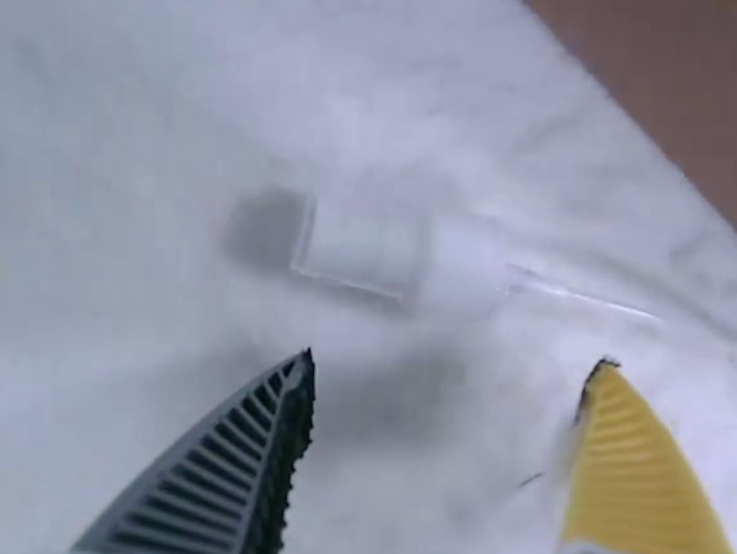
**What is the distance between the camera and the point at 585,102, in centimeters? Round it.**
14 centimeters

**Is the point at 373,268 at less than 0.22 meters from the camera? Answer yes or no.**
Yes

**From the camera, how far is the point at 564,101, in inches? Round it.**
6 inches

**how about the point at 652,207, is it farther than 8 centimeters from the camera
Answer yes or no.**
Yes

